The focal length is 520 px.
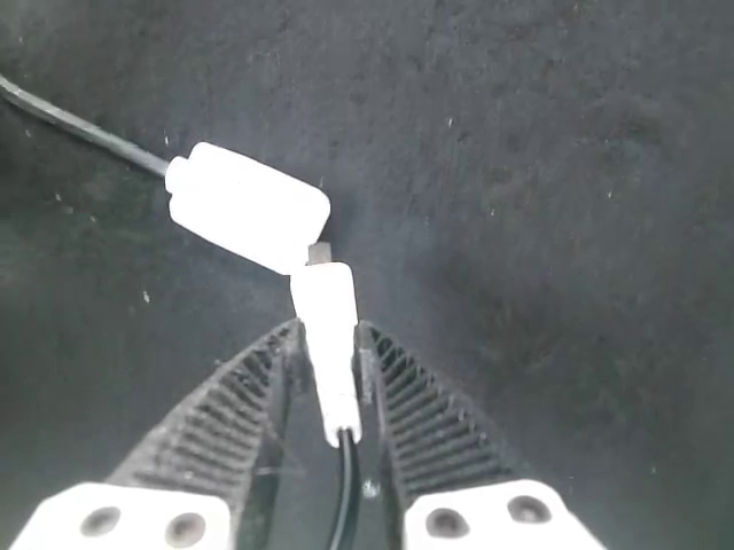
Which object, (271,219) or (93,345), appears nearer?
(271,219)

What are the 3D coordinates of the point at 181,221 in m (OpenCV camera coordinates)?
(-0.062, -0.016, 0.182)

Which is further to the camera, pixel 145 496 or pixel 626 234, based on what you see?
pixel 626 234

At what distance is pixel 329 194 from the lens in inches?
7.56

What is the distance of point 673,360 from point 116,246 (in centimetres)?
21.0

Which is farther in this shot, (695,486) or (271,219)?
(695,486)

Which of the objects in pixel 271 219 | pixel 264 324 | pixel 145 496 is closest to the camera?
pixel 145 496

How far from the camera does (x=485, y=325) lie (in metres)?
0.194

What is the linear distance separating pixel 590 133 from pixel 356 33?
0.092 metres

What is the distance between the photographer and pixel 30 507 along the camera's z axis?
0.199m

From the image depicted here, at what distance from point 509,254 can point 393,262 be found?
43 millimetres

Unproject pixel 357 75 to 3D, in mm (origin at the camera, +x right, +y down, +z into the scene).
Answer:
(-1, -70, 189)

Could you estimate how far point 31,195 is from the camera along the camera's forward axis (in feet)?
0.632

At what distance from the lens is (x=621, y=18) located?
0.616 feet

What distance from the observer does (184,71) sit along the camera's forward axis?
18.9 centimetres

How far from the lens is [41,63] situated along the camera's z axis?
0.615 feet

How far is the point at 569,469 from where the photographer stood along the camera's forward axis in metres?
0.196

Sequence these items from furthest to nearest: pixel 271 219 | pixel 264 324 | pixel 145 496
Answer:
1. pixel 264 324
2. pixel 271 219
3. pixel 145 496

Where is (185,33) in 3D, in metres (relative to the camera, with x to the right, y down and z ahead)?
(-0.063, -0.084, 0.189)

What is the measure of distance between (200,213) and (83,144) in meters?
0.055

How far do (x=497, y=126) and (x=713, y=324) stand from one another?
0.356 ft

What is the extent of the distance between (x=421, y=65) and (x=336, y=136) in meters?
0.040

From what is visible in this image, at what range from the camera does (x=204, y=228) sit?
0.179m
